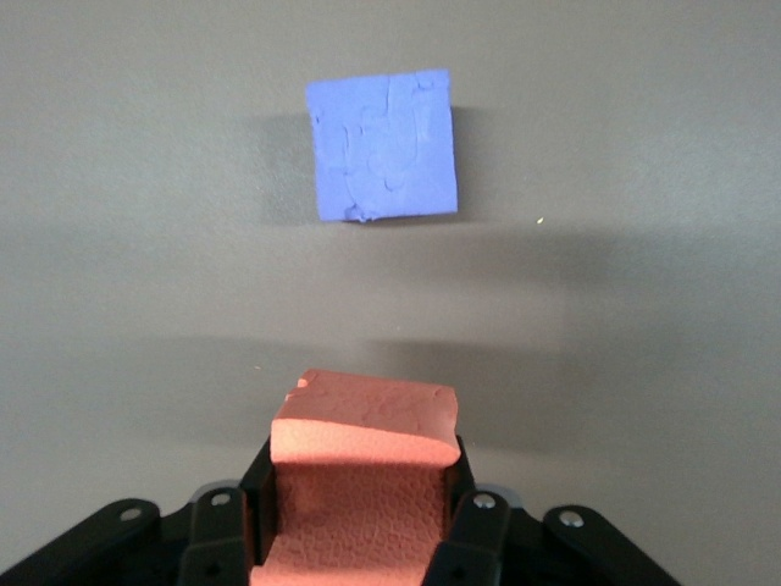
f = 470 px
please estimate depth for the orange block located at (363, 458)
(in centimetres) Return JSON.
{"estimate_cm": 14.1}
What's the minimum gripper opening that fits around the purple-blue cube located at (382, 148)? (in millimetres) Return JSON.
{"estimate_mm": 60}
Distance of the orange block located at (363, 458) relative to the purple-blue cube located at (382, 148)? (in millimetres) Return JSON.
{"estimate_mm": 128}
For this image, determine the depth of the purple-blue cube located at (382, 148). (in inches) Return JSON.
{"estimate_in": 8.0}
